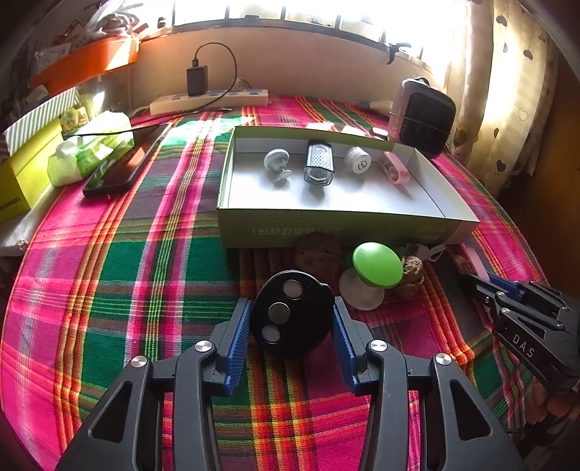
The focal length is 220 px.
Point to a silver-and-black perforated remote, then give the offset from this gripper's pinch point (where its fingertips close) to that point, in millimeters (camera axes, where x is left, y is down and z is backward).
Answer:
(318, 163), offset (-26, -112, -65)

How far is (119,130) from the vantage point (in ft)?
0.727

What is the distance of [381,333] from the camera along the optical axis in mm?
125

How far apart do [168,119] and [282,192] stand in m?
0.316

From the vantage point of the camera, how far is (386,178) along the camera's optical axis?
244 millimetres

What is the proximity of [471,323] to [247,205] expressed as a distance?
0.712ft

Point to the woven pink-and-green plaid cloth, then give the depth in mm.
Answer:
(108, 290), 117 mm

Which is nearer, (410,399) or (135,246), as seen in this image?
(410,399)

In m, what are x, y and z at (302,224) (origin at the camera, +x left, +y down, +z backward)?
(-0.008, -0.013, -0.139)

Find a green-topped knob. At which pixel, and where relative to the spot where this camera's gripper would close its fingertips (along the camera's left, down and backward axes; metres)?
(377, 264), offset (-0.050, -0.024, 0.009)

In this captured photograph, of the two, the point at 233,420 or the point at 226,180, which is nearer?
the point at 233,420

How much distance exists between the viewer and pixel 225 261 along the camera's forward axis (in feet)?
0.481

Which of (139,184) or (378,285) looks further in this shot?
(139,184)

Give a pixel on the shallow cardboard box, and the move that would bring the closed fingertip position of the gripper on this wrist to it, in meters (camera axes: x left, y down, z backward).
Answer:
(326, 225), offset (-0.024, -0.048, -0.011)

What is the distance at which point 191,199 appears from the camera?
7.14 inches

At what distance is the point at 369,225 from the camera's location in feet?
0.481

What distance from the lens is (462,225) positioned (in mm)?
162

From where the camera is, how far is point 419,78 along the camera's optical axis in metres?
0.266

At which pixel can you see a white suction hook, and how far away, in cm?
(276,163), 20.4 cm

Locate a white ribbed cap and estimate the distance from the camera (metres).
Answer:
[357,159], 0.221 metres

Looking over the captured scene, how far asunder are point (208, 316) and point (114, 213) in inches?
5.65

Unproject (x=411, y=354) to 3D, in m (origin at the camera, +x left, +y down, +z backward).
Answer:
(-0.078, 0.070, -0.117)

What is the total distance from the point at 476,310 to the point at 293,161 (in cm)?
24.2
